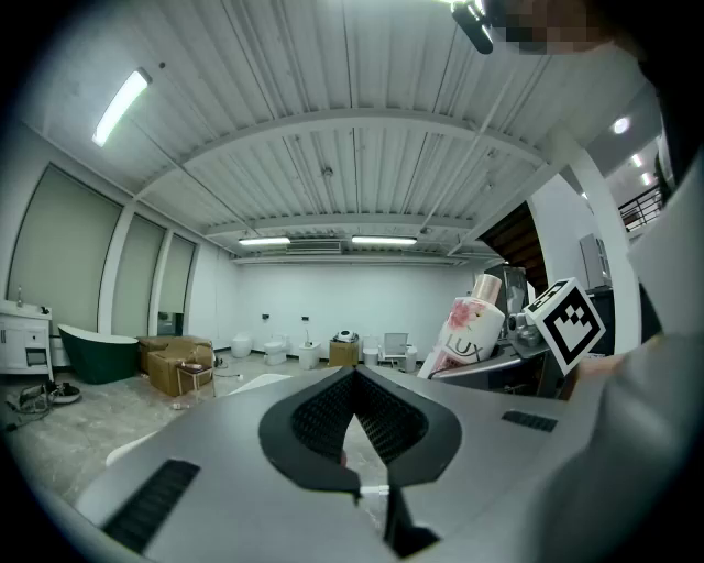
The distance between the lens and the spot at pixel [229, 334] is 3.95 m.
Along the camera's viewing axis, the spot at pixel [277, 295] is 4.29 m out.
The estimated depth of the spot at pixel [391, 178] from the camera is 2.00 m.
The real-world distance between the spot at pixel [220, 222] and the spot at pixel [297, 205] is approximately 1.96 m.
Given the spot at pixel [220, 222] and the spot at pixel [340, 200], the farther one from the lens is the spot at pixel [220, 222].
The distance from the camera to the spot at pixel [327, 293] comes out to 4.23 m.
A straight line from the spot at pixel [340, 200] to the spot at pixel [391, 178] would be 0.88 m long.
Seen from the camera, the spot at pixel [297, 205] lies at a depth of 2.61 m.
